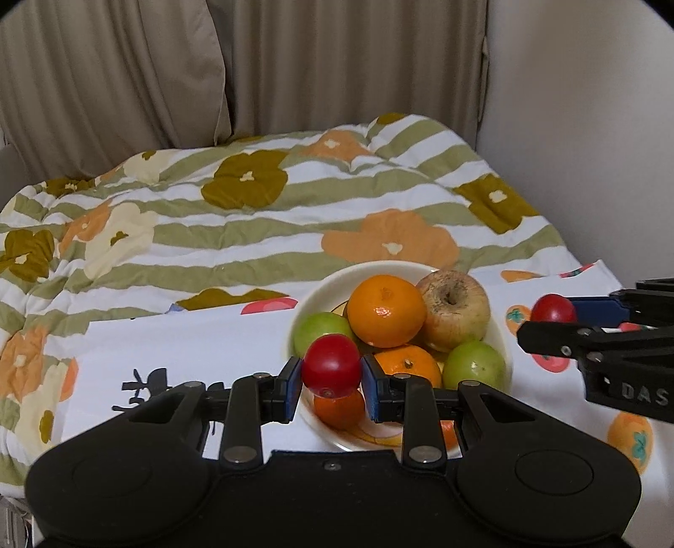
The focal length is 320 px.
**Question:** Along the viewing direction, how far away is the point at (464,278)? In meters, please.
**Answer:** Depth: 0.250 m.

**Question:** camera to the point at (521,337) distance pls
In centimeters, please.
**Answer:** Close to 14.5 cm.

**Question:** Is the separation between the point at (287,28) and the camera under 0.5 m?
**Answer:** no

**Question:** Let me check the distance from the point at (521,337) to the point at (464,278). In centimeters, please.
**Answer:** 11.1 cm or so.

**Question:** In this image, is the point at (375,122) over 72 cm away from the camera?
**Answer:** yes

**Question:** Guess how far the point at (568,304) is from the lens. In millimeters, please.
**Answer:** The depth is 144 mm.

